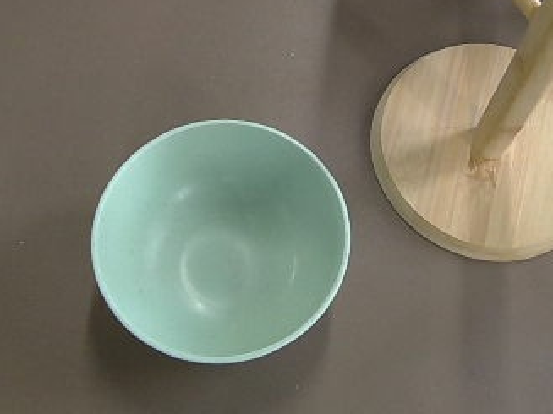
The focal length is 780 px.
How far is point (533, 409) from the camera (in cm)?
43.7
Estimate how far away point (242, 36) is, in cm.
52.9
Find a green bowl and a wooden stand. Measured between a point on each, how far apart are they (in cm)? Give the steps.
Green bowl: at (219, 240), depth ≈ 45.3 cm
Wooden stand: at (486, 139), depth ≈ 46.9 cm
Difference across the image ≈ 16.9 cm
Depth difference = 46.9 - 45.3 = 1.6 cm
Total distance = sqrt(difference across the image^2 + depth difference^2) = sqrt(16.9^2 + 1.6^2) = 17.0 cm
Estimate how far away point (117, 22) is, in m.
0.53
